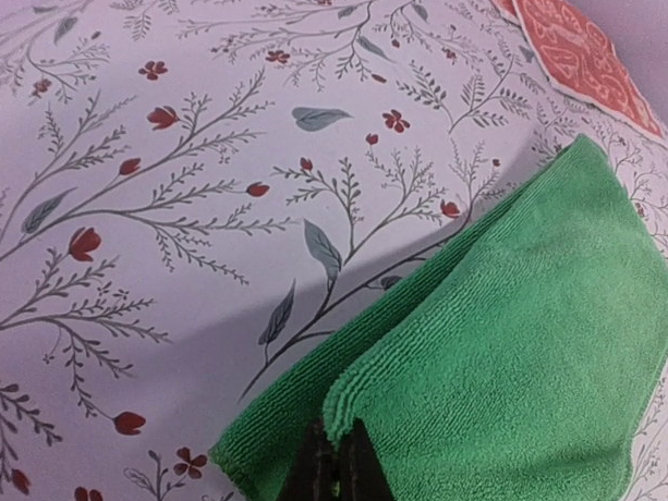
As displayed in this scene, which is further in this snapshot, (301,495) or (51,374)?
(51,374)

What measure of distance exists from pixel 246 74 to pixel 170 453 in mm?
189

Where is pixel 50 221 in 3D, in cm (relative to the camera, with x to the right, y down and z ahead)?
(-12.4, -1.2, 13.0)

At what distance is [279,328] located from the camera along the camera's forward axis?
0.460 feet

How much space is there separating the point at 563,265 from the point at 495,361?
0.235 feet

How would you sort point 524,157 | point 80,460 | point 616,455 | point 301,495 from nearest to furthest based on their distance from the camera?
point 301,495
point 80,460
point 616,455
point 524,157

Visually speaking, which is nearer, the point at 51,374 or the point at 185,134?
the point at 51,374

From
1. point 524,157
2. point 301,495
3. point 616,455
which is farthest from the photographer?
point 524,157

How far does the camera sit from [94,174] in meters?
0.143

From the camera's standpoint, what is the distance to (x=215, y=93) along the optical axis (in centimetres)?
17.8

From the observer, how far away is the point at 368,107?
0.200 meters

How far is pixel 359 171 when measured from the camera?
0.180 meters

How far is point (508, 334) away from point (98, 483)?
0.573ft

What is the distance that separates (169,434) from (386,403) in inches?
3.08

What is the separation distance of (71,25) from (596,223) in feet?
1.200

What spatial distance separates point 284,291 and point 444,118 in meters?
0.149

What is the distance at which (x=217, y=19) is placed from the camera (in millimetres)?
205

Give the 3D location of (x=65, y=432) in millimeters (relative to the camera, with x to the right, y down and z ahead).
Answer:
(-99, 68, 101)

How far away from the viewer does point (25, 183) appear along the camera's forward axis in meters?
0.132

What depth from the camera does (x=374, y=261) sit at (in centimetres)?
16.2

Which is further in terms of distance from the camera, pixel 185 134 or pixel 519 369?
pixel 185 134

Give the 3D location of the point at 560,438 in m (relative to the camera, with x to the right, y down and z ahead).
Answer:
(0.103, 0.086, 0.134)

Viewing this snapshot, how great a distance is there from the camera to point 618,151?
27.7 centimetres
